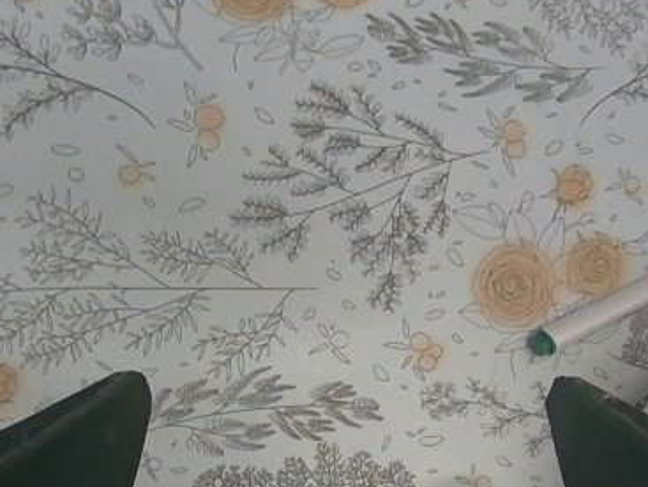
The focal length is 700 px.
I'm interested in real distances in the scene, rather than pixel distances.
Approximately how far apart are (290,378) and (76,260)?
4.15 inches

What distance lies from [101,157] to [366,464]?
178 millimetres

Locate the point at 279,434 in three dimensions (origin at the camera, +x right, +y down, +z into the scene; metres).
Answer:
(-0.020, 0.085, 0.303)

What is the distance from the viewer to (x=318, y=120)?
0.318 metres

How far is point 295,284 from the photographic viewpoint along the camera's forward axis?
0.310 meters

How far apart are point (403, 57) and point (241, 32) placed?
0.074 meters

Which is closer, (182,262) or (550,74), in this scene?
(182,262)

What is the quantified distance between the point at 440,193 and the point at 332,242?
0.180ft

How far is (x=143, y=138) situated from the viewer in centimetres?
31.0

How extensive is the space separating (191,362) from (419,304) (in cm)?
10.5

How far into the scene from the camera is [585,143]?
0.328 meters

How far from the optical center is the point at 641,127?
0.331 metres

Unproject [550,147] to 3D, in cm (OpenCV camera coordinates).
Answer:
(10.6, -4.5, 32.6)

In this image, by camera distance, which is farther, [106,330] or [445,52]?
[445,52]

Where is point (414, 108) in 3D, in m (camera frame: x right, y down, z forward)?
(0.041, -0.061, 0.322)

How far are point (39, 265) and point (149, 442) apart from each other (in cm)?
8.9

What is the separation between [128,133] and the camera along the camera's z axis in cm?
31.0

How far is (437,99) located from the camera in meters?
0.323

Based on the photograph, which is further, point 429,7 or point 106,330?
point 429,7

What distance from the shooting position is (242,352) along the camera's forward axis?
30.5cm

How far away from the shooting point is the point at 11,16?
0.310m
